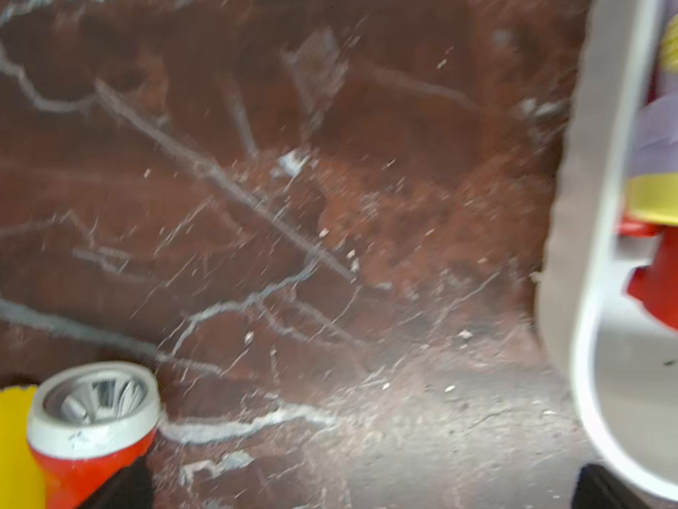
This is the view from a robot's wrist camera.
> From where this photo was taken, how far away is point (514,75) (centimetres)? Roughly is fine. Answer in JSON.
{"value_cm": 20}
> Would you say point (21,210) lies more than 30 centimetres from where the camera is? Answer in JSON.
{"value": false}
> Quick one: depth of point (614,337) (centimetres)? Roughly is fine. Answer in JSON.
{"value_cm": 21}
> Let me know the depth of point (512,394). [centimetres] Roughly is fine. Answer in JSON.
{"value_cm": 22}
